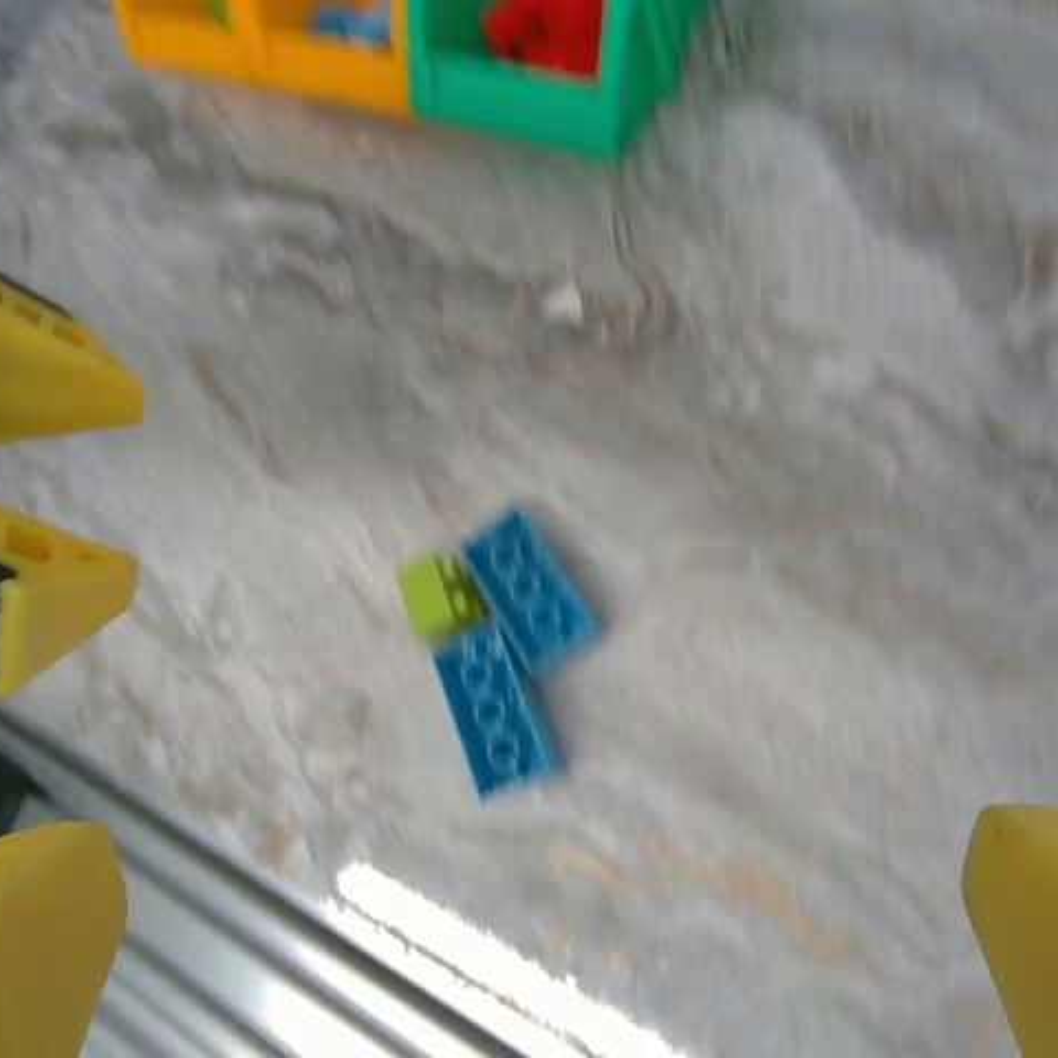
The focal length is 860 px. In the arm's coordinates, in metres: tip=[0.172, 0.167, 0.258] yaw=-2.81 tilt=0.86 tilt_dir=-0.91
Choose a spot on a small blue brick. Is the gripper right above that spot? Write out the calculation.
Small blue brick: pixel (503, 728)
Where the gripper would land: (784, 851)
Error right in the picture: about -0.100 m
Error up in the picture: about 0.047 m
Picture right, in the arm's axes = (cos(yaw), sin(yaw)) = (cos(-2.81), sin(-2.81)) = (-0.946, -0.326)
Picture up, in the arm's axes = (-sin(yaw), cos(yaw)) = (0.326, -0.946)
Move = error right * picture right + error up * picture up = -0.100 * (-0.946, -0.326) + 0.047 * (0.326, -0.946) = (0.110, -0.012) m
New position = tip + move = (0.172, 0.167) + (0.110, -0.012) = (0.282, 0.155) m
Distance to move = sqrt(0.110^2 + (-0.012)^2) = 0.111 m
Lined up (within 0.02 m)? 0.111 >= 0.02, so no
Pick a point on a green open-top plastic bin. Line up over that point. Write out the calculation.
Green open-top plastic bin: pixel (466, 87)
Where the gripper would land: (784, 851)
Error right in the picture: about -0.104 m
Error up in the picture: about 0.350 m
Picture right, in the arm's axes = (cos(yaw), sin(yaw)) = (cos(-2.81), sin(-2.81)) = (-0.946, -0.326)
Picture up, in the arm's axes = (-sin(yaw), cos(yaw)) = (0.326, -0.946)
Move = error right * picture right + error up * picture up = -0.104 * (-0.946, -0.326) + 0.350 * (0.326, -0.946) = (0.212, -0.297) m
New position = tip + move = (0.172, 0.167) + (0.212, -0.297) = (0.384, -0.130) m
Distance to move = sqrt(0.212^2 + (-0.297)^2) = 0.365 m
Lined up to begin with (within 0.02 m)? 0.365 >= 0.02, so no
